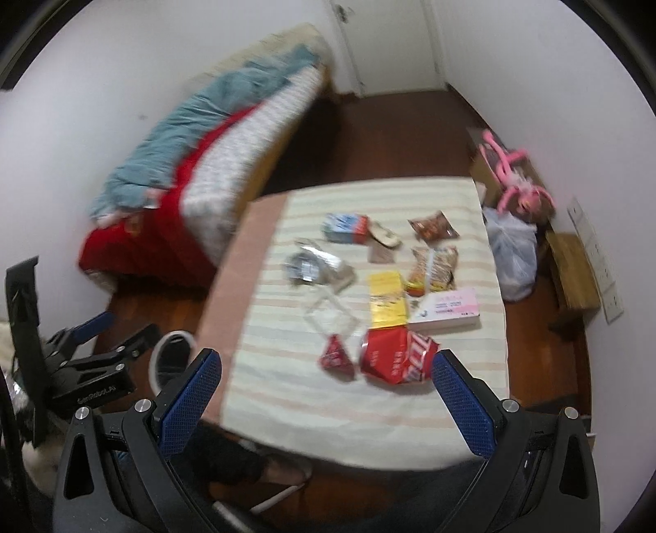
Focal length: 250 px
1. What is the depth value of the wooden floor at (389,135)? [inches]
roughly 58.0 in
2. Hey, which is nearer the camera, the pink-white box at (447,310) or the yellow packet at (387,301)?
the pink-white box
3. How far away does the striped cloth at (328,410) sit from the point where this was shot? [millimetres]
roughly 344 mm
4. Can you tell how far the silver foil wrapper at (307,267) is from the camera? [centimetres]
roughly 46.3 cm
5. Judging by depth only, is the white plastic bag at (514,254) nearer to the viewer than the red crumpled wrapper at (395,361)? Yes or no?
no
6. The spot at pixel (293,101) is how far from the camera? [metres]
roughly 1.137 m
